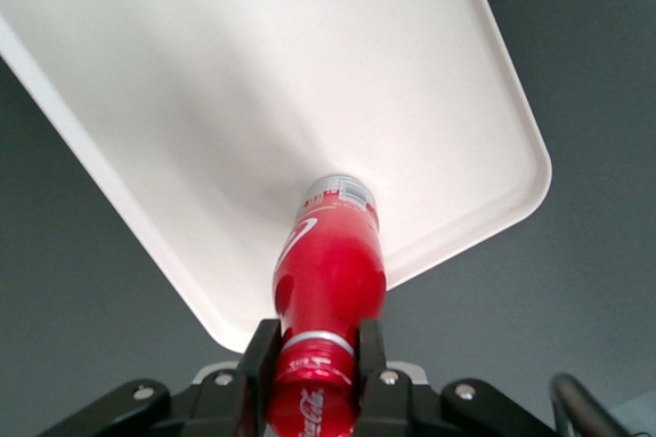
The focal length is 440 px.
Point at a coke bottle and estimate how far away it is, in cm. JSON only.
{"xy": [326, 277], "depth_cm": 16.7}
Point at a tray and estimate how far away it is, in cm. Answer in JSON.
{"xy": [256, 89], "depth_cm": 27.5}
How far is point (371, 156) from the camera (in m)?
0.295
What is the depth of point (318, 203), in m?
0.236
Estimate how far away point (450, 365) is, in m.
0.355
